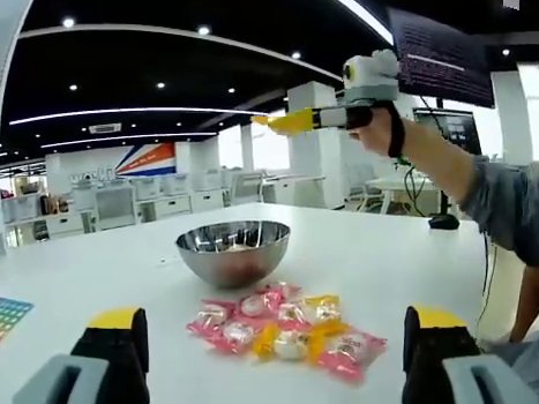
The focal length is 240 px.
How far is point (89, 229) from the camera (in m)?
1.80
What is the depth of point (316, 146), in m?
4.38
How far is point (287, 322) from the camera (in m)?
0.27
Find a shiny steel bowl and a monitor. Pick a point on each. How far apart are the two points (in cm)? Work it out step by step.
Shiny steel bowl: pixel (230, 254), depth: about 32.2 cm
Monitor: pixel (443, 64), depth: about 69.9 cm
Offset across the image: about 95.3 cm
Depth offset = 69.9 - 32.2 = 37.7 cm
Distance = sqrt(offset across the image^2 + depth offset^2) = sqrt(95.3^2 + 37.7^2) = 102.5 cm
